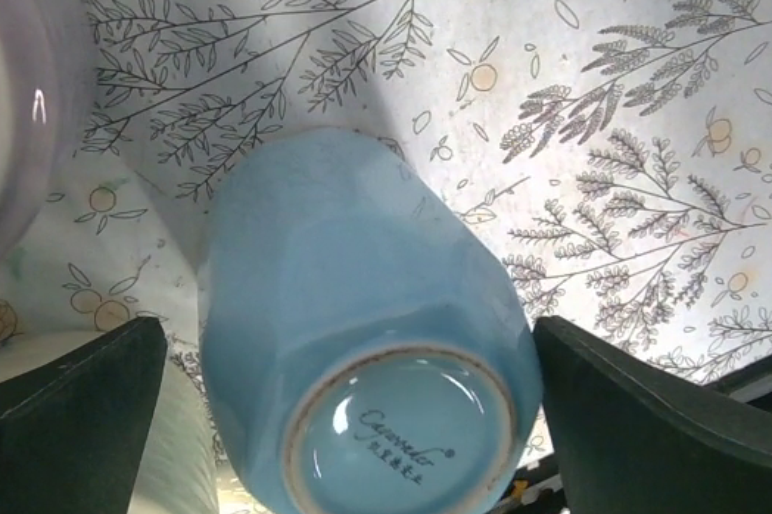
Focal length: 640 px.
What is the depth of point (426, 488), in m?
0.13
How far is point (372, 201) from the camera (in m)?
0.15
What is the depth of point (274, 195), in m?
0.16
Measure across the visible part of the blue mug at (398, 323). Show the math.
Physical span ≈ 6.8 cm
Edge pixels: (207, 388), (512, 286)
Span in pixels = √((512 - 207)² + (388 - 286)²) = 322 px
